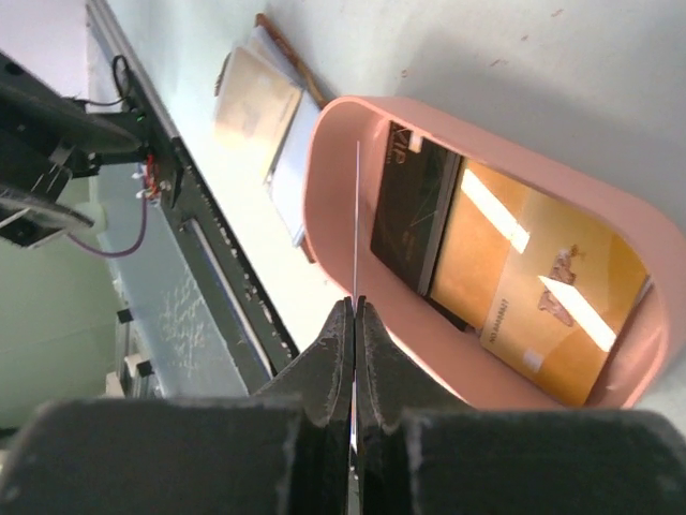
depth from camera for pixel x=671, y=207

6.2 inches

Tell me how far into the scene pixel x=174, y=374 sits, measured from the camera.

29.6 inches

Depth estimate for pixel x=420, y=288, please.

9.6 inches

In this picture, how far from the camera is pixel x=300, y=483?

1.4 inches

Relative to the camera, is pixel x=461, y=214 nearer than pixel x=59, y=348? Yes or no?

Yes

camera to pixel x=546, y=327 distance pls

7.6 inches

